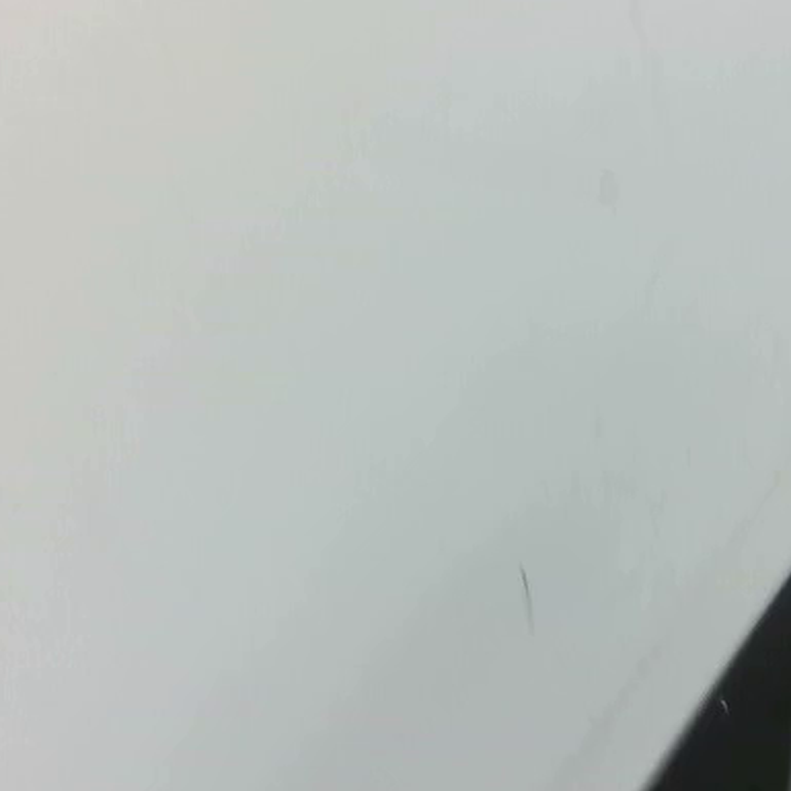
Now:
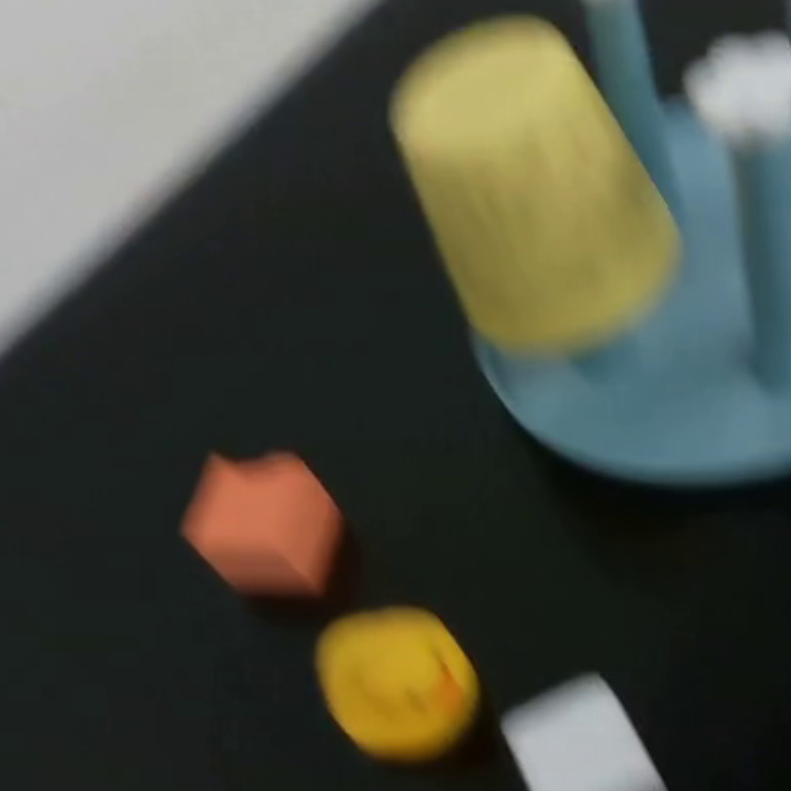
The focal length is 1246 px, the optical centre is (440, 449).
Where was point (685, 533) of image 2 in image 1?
out of view
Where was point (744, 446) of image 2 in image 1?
out of view
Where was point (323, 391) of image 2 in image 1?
out of view
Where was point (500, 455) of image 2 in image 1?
out of view
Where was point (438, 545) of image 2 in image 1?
out of view
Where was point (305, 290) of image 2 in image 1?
out of view
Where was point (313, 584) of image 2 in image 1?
out of view
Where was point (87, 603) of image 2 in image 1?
out of view
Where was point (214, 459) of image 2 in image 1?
out of view
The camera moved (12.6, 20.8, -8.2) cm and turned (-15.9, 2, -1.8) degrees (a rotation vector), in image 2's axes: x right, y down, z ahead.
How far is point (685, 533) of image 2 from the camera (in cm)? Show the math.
Same point in image 1: out of view, so can't triangulate
Depth by eye ~ 47.1 cm
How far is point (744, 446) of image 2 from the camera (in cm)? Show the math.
Same point in image 1: out of view, so can't triangulate
Depth by eye ~ 47.7 cm
